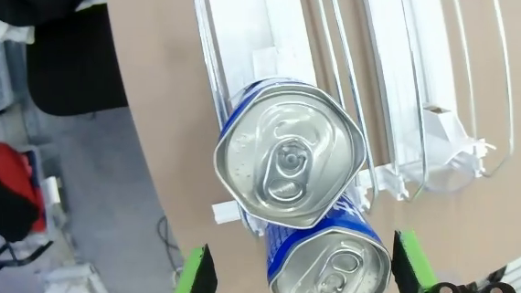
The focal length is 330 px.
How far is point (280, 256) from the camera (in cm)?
12.8
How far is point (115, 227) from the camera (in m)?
1.191
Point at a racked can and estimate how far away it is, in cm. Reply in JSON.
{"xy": [329, 270], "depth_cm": 12.7}
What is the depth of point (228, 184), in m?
0.113
